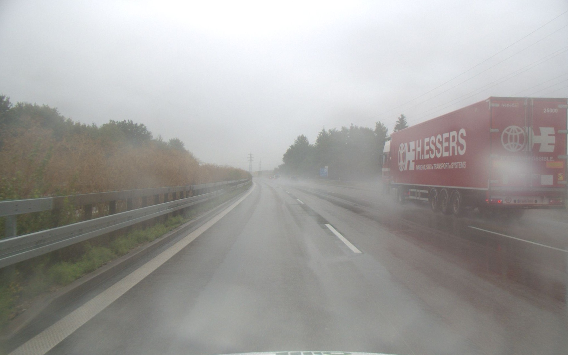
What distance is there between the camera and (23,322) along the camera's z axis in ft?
16.3

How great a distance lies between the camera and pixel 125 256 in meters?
8.72

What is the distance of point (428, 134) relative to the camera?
22.0m

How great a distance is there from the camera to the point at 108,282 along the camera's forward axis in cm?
688

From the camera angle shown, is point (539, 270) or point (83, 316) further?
point (539, 270)

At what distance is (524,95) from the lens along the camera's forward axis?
14607 millimetres

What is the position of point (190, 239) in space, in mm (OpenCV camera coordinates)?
(-2389, 1506, 11686)

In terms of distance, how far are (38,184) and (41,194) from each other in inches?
9.6

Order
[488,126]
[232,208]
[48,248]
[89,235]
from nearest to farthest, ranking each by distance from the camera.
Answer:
[48,248] < [89,235] < [488,126] < [232,208]

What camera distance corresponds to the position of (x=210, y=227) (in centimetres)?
1446

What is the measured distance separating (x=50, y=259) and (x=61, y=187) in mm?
1690

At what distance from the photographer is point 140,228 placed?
12.4 meters

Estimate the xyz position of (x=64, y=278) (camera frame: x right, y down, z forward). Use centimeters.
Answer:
(-300, 132, 638)

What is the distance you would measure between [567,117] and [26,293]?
589 inches

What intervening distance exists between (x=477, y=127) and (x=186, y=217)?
1008 centimetres

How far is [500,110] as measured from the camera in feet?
48.4

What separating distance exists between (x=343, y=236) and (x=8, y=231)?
8.06m

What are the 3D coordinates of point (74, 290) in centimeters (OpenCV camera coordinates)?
(-270, 139, 601)

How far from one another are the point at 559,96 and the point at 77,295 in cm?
1449

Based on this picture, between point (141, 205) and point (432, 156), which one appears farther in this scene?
point (432, 156)

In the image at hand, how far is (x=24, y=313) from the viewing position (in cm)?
507

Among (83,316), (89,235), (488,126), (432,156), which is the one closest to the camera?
(83,316)

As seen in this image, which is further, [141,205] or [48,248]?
[141,205]
